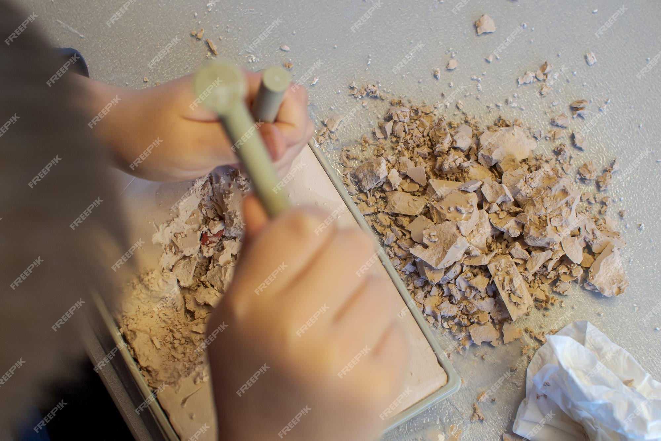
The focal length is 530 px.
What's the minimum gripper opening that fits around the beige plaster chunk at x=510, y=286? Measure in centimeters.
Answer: Around 1.4 centimeters.
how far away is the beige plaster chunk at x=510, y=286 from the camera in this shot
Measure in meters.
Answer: Around 0.264 meters.
